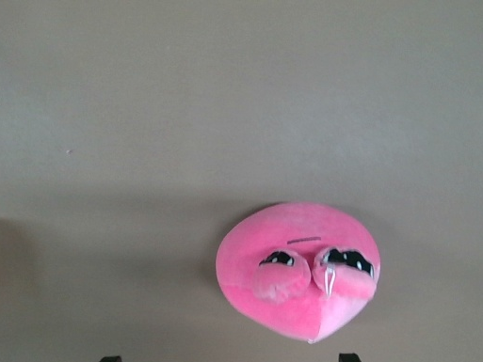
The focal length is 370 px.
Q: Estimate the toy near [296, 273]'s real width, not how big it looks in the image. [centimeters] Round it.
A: 16 centimeters wide.
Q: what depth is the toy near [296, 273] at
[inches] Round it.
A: It's about 12 inches away.
